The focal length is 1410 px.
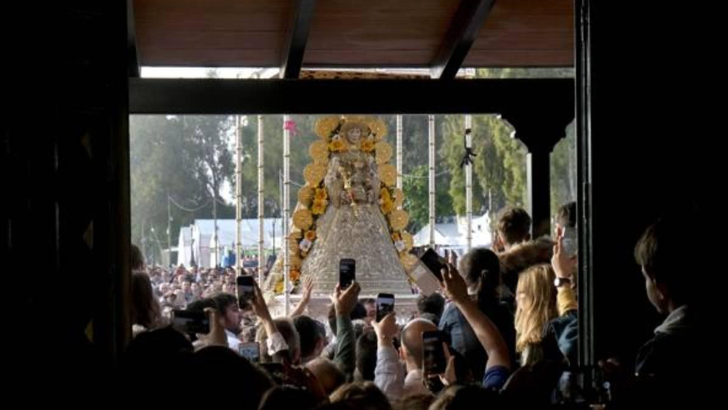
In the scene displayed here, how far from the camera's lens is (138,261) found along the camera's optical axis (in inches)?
308

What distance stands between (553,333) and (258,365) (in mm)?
2487

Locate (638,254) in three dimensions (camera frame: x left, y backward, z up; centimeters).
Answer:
(-87, -446, -15)

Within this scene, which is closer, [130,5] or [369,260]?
[130,5]

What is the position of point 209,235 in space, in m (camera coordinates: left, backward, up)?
(4.22, -38.70, -0.82)

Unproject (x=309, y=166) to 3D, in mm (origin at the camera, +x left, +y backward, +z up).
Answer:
(644, -16595, 454)

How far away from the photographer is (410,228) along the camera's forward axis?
42434 mm

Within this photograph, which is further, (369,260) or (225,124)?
(225,124)

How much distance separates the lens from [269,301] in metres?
16.9

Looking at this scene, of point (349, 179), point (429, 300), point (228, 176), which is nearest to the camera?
point (429, 300)

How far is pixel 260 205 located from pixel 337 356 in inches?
445

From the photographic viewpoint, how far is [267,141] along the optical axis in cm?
4223

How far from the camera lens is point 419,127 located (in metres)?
45.9

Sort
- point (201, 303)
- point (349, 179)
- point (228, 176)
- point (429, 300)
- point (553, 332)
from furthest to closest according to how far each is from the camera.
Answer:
point (228, 176), point (349, 179), point (429, 300), point (201, 303), point (553, 332)

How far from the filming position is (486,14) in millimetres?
7582

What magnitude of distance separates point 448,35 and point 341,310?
2052 millimetres

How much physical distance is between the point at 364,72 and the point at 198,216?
104 ft

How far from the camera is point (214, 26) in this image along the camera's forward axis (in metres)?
8.06

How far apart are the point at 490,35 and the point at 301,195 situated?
8.41 metres

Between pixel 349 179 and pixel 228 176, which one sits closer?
pixel 349 179

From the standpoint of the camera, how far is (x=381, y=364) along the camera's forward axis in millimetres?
6524

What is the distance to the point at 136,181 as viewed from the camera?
40.5m

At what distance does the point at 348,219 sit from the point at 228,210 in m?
27.2
